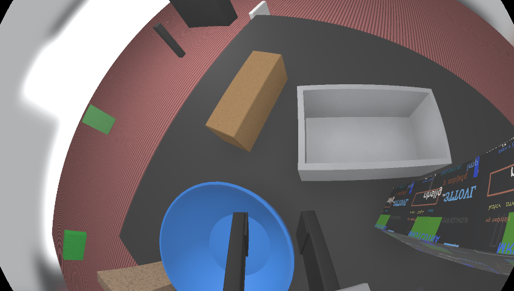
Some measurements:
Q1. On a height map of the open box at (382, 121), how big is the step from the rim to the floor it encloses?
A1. Roughly 0.06 m

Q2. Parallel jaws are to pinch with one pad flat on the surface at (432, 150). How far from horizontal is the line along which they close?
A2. Roughly 0 deg

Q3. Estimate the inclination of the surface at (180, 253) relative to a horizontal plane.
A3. Roughly 68 deg

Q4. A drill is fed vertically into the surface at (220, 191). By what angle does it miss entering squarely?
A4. Roughly 70 deg

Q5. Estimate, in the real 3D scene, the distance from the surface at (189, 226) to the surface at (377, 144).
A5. Roughly 0.23 m

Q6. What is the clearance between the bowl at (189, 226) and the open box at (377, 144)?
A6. Roughly 0.04 m

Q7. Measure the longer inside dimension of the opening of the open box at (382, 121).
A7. Roughly 0.14 m

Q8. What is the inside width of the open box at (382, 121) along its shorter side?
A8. Roughly 0.07 m

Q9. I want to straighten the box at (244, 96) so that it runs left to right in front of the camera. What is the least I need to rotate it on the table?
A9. Roughly 62 deg

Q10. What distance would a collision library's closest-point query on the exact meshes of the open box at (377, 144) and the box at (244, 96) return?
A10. Roughly 0.04 m

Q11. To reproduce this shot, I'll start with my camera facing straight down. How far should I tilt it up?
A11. Roughly 26 deg

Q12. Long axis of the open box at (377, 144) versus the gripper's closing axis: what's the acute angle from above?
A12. Roughly 5 deg

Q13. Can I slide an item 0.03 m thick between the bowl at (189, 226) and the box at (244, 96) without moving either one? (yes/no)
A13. Yes

